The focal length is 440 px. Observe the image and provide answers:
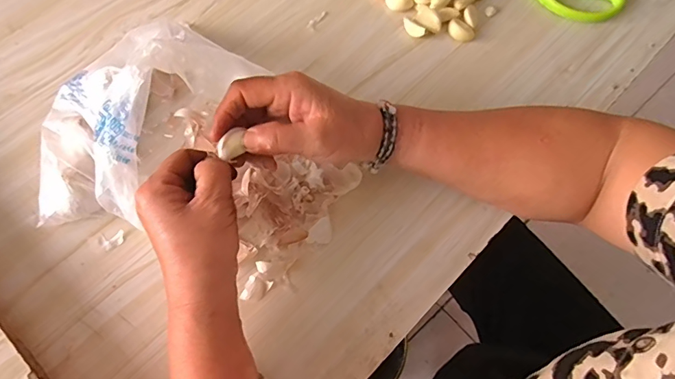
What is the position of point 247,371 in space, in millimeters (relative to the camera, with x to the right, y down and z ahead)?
(-60, 122, 287)

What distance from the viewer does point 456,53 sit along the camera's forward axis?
46.6 centimetres

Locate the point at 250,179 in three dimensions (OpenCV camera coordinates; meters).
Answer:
(-0.076, -0.008, 0.376)

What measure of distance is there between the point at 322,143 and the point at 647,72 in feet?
5.043

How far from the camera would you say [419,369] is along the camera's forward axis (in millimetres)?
1009

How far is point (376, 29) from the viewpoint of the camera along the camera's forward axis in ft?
1.549

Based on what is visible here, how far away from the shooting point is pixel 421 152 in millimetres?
351

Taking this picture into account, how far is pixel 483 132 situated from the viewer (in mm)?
353

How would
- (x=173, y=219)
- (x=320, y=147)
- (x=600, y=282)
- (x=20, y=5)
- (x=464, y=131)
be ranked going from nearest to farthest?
(x=173, y=219), (x=320, y=147), (x=464, y=131), (x=20, y=5), (x=600, y=282)

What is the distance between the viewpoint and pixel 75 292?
1.153 ft

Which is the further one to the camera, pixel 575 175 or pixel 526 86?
pixel 526 86

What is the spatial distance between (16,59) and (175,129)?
0.618 feet

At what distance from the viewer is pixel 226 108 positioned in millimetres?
309

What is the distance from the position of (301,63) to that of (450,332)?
81.7 centimetres

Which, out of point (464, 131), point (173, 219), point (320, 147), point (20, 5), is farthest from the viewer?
point (20, 5)

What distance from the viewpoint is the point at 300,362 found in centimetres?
34.6

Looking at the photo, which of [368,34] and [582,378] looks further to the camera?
[368,34]

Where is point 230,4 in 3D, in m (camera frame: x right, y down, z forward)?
(-0.114, -0.196, 0.463)

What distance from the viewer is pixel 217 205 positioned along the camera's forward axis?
0.283 meters

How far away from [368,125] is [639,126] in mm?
214

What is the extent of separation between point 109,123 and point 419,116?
0.233m

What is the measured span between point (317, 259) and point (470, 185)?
0.465 feet

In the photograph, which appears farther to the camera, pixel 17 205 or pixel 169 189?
pixel 17 205
